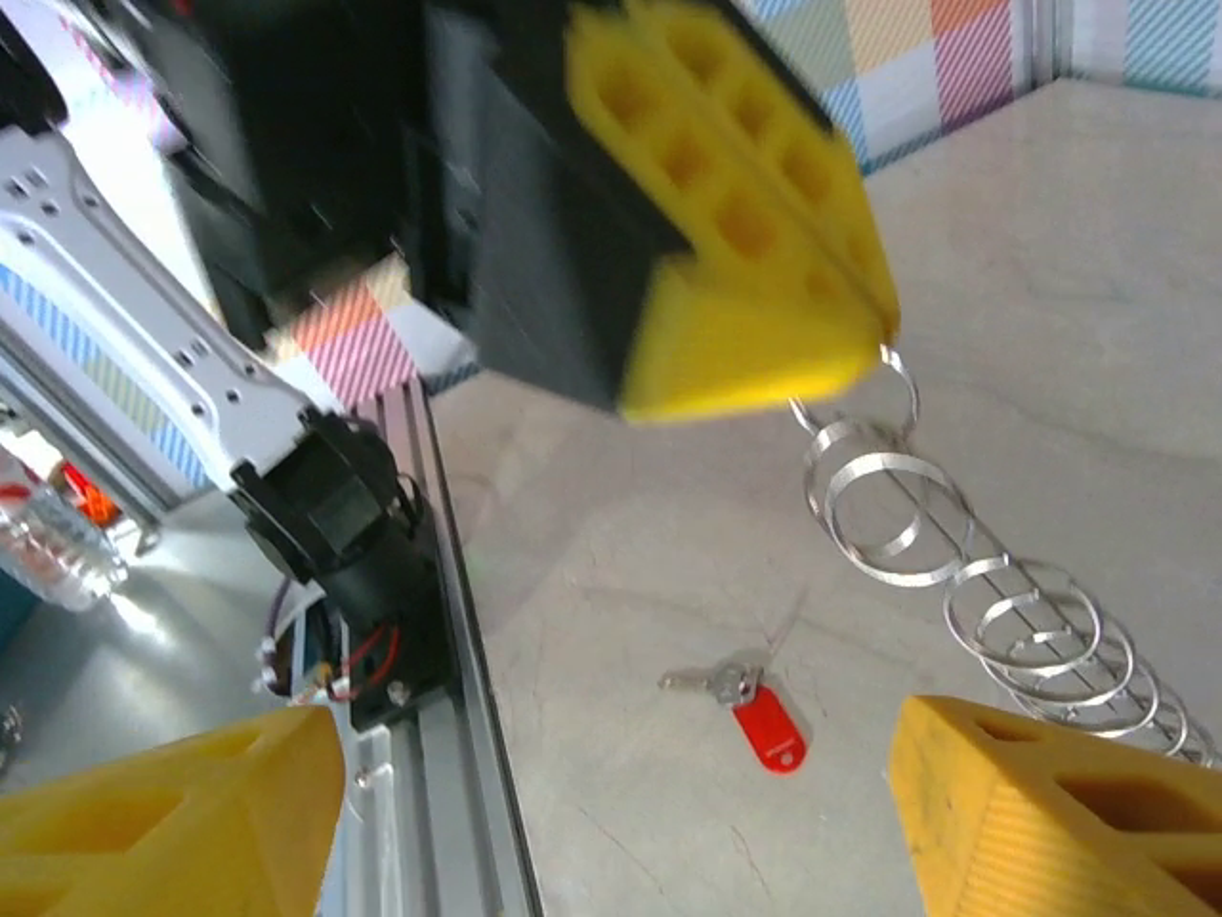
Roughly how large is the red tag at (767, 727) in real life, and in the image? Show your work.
Actual size ≈ 3.7 cm
Edges: (751, 702), (795, 769)
Size in the image = √((795 - 751)² + (769 - 702)²) = 80 px
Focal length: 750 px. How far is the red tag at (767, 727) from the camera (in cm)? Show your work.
Depth = focal length · actual size / size in the image = 750 · 3.7 / 80 = 34.7 cm
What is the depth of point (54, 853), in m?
0.063
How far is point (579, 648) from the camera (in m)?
0.433
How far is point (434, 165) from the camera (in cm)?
11.9
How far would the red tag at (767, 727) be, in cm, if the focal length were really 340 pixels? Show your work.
Depth = focal length · actual size / size in the image = 340 · 3.7 / 80 = 15.7 cm
